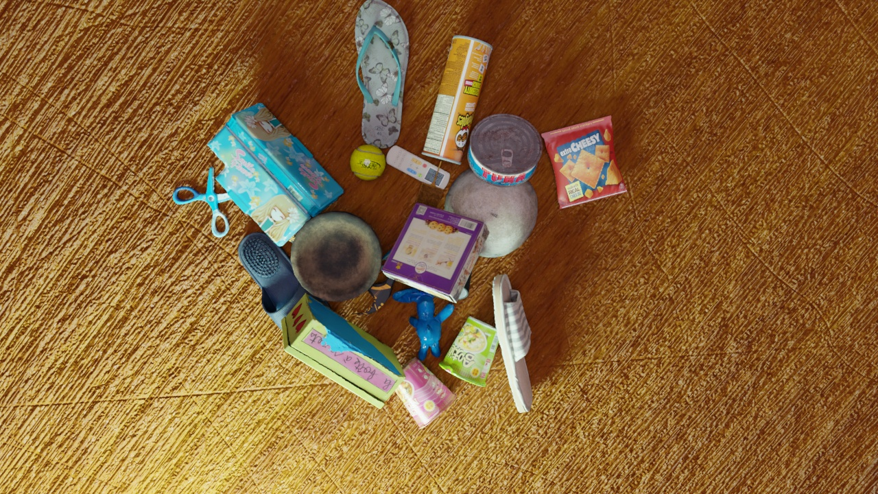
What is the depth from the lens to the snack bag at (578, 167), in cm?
116.8
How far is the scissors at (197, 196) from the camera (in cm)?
120.2
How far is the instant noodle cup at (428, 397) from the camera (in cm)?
120.5
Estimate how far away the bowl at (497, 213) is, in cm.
116.3
